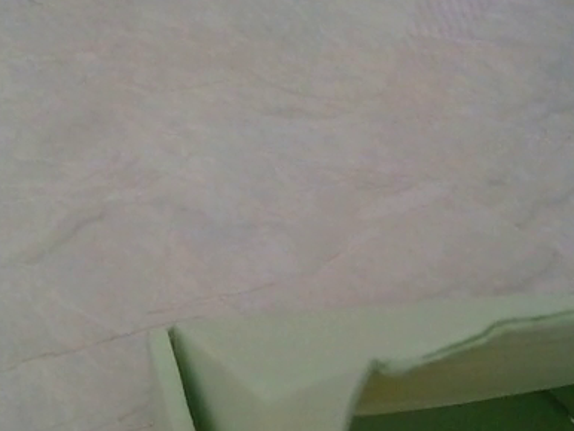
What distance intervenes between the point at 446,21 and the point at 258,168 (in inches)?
10.45

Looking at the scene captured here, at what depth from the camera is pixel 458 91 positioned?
1.288 ft

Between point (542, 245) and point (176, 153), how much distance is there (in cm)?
18.5

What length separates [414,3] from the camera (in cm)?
48.9

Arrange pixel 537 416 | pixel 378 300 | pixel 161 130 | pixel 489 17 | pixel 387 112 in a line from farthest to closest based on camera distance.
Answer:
pixel 489 17 → pixel 387 112 → pixel 161 130 → pixel 378 300 → pixel 537 416

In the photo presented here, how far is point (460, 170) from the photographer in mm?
326

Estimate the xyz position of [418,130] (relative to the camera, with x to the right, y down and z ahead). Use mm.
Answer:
(76, -49, 348)

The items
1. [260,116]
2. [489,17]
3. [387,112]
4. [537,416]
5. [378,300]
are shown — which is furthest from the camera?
[489,17]

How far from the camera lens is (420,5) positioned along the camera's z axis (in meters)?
0.489

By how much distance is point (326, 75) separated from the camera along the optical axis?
0.373 meters

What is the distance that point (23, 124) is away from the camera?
0.280 m

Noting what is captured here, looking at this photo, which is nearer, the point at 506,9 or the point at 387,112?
the point at 387,112

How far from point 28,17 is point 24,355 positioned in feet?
0.796

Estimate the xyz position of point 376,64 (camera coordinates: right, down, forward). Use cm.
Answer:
(5.9, -9.9, 39.7)

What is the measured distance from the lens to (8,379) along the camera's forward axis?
0.600 feet

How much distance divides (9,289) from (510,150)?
0.921 ft

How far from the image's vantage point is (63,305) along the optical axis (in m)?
0.209

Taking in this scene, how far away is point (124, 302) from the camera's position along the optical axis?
215 mm

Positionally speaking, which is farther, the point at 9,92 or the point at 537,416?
the point at 9,92

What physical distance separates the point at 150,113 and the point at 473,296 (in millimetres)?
183

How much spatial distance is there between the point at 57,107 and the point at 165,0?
14.6 cm

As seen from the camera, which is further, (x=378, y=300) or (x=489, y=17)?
(x=489, y=17)

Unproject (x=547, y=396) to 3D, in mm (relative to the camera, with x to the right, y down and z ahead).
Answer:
(101, 70, 223)
